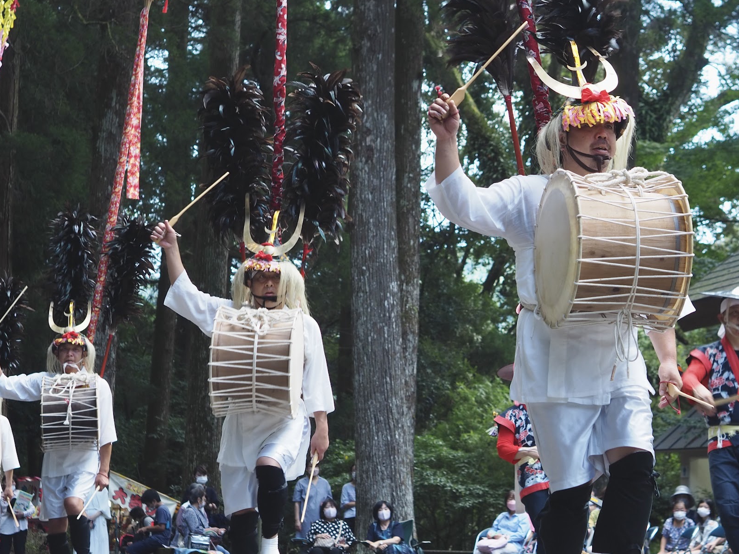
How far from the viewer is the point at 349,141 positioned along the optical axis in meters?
9.08

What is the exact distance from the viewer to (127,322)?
1216 centimetres

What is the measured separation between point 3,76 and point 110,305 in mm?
8717

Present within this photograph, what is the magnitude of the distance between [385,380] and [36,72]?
7076 millimetres

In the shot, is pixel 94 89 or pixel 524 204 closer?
pixel 524 204

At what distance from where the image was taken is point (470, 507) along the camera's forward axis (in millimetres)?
26014

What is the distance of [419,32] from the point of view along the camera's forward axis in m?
19.9

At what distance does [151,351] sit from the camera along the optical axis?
98.8 feet

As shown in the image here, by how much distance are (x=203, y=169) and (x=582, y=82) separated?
51.3 feet

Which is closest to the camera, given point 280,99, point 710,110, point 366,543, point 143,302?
point 280,99

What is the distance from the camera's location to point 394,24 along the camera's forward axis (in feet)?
59.9

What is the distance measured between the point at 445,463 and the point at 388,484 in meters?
9.70

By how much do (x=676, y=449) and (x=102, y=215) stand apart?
1237cm

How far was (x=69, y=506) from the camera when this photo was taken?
404 inches

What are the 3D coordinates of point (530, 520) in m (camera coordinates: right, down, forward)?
(1.24, 1.87, 10.32)

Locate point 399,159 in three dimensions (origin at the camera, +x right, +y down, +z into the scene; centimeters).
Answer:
(46, -180, 2059)

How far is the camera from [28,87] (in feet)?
65.9

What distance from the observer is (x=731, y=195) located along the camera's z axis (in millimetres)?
23400

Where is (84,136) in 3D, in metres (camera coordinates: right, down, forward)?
(-4.28, -2.11, 20.36)

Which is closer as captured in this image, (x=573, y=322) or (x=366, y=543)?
(x=573, y=322)

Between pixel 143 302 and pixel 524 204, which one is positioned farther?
pixel 143 302

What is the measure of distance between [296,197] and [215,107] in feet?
2.67

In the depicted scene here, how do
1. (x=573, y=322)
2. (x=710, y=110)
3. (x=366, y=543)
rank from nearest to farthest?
(x=573, y=322) < (x=366, y=543) < (x=710, y=110)
